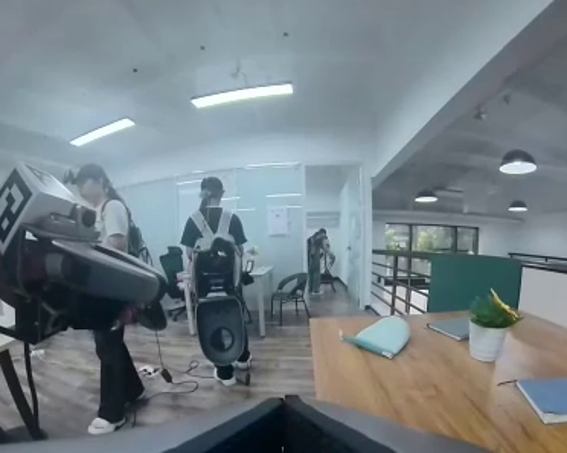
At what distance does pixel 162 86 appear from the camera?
106.76 inches

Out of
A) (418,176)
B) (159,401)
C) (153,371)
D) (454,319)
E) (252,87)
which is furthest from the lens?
(418,176)

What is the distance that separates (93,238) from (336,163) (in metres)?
3.667

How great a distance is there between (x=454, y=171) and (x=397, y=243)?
196.9 centimetres

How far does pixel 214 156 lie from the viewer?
388.7cm

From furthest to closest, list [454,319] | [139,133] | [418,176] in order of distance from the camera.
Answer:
[418,176]
[139,133]
[454,319]

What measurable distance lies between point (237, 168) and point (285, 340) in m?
2.770

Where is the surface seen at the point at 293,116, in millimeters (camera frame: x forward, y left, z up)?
(3603, -147, 1719)

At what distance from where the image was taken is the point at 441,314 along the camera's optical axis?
799mm

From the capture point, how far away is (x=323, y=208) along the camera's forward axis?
4.283 m

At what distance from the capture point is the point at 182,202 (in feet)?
12.766

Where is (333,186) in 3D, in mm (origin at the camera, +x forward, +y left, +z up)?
(4270, -897, 741)

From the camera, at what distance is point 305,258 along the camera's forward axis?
3580 mm

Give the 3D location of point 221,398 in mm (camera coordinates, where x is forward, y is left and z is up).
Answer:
(1318, 460, -1207)

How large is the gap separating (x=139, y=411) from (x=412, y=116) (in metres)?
3.474

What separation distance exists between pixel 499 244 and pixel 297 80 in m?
6.075

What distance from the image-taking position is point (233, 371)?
169.3 centimetres

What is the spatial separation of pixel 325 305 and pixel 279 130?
2940 mm

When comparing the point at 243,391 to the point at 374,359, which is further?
the point at 243,391

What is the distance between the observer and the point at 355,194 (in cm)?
366.8

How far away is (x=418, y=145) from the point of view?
2.332m

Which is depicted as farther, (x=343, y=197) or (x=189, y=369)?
(x=343, y=197)

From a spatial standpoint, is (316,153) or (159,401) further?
(316,153)
